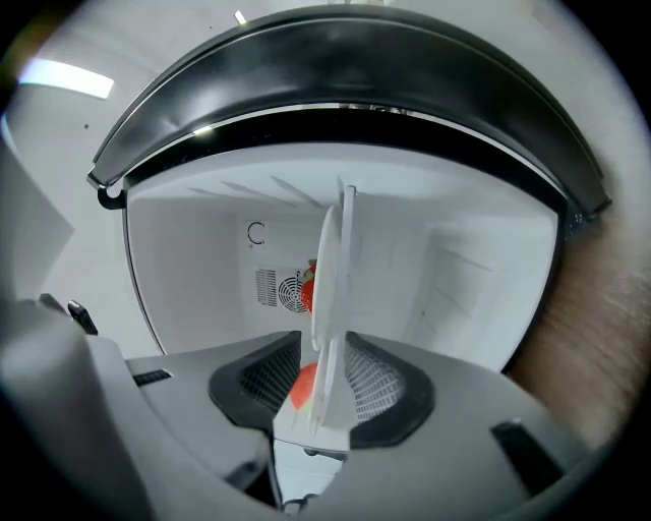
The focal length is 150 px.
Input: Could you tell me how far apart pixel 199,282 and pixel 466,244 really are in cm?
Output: A string stretched from pixel 199,282 to pixel 466,244 would measure 41.6 cm.
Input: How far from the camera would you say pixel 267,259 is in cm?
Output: Along the camera's viewing axis, pixel 267,259 is 31.2 cm out.
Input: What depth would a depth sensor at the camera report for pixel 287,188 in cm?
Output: Along the camera's viewing axis, pixel 287,188 is 11.9 cm out.
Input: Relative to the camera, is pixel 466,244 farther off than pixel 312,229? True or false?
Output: false
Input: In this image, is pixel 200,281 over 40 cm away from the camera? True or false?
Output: false
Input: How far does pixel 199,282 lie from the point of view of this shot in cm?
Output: The camera is separated from pixel 199,282 by 22.1 cm.
